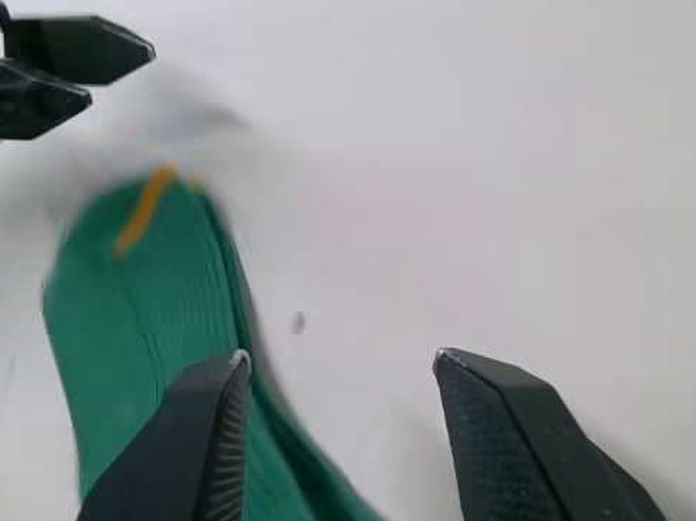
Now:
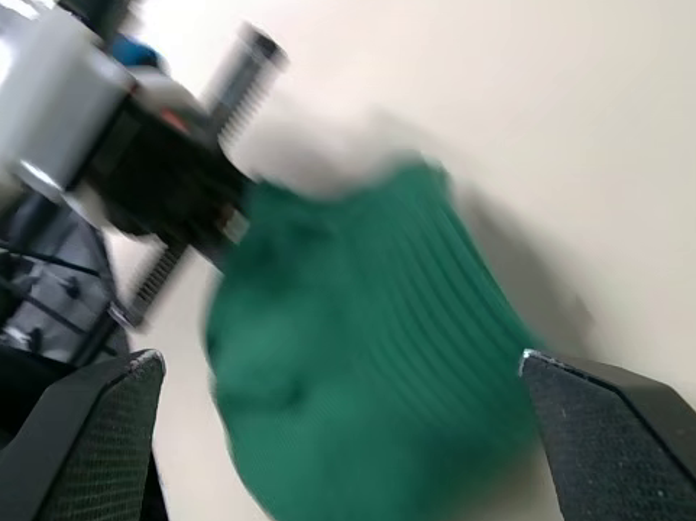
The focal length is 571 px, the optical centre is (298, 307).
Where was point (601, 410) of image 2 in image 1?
on the gripper
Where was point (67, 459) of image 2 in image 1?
on the gripper
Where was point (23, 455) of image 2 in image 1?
on the gripper
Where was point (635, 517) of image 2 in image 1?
on the gripper
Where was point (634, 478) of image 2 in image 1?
on the gripper
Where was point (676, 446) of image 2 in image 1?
on the gripper
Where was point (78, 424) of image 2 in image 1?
on the gripper
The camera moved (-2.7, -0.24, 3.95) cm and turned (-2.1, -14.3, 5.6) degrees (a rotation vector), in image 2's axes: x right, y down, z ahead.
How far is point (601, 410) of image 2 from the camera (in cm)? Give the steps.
In image 1: it moves with the camera, so can't triangulate
Depth ≈ 7.7 cm
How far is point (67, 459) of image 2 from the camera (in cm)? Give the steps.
In image 1: it moves with the camera, so can't triangulate
Depth ≈ 6.2 cm
